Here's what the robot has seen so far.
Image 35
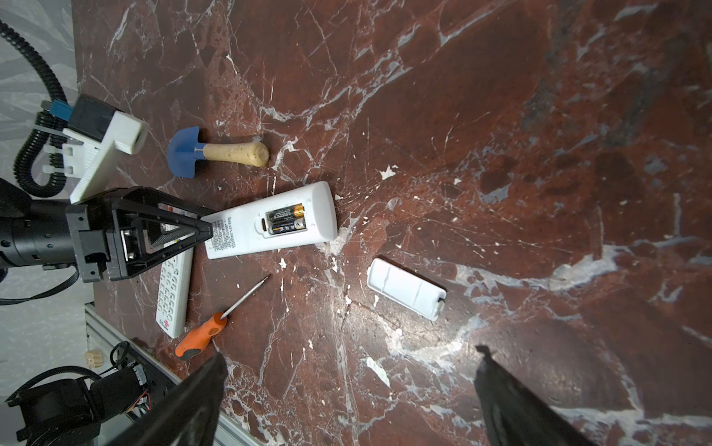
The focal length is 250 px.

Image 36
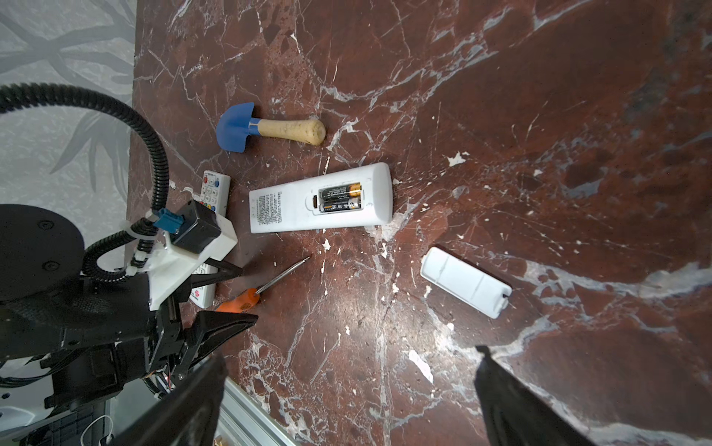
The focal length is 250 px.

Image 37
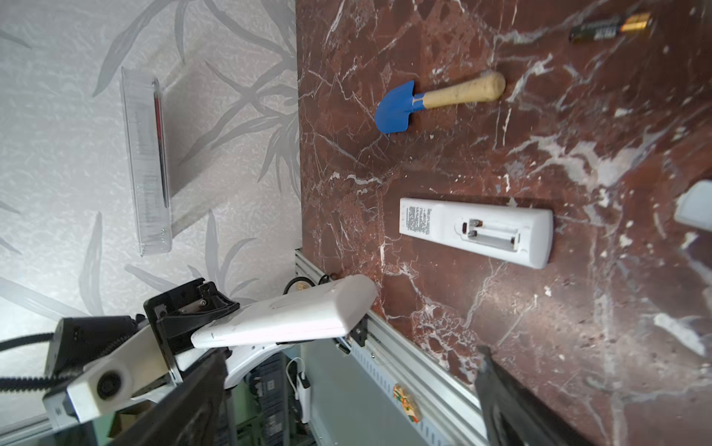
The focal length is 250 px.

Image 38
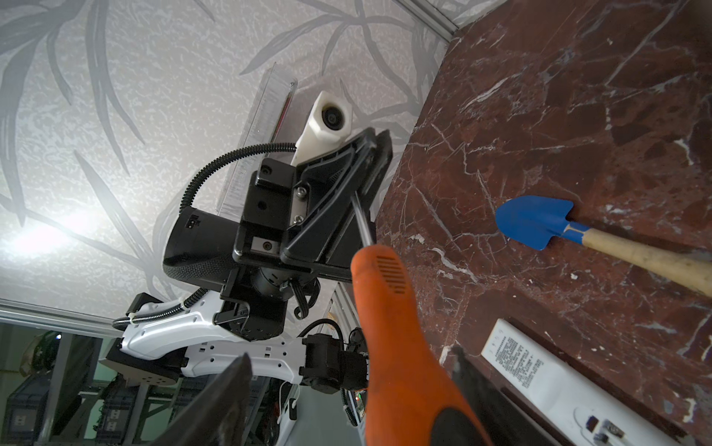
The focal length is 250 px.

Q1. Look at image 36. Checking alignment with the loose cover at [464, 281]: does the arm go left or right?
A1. right

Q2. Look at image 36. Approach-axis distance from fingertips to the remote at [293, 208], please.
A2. 17.9 centimetres

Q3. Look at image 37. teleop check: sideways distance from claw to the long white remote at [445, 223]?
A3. 11.9 centimetres to the right

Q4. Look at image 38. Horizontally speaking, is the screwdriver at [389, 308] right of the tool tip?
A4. yes

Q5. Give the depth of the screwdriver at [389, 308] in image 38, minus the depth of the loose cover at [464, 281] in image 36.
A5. -11.1 centimetres

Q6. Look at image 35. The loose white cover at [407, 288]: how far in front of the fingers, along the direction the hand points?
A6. 9.3 centimetres

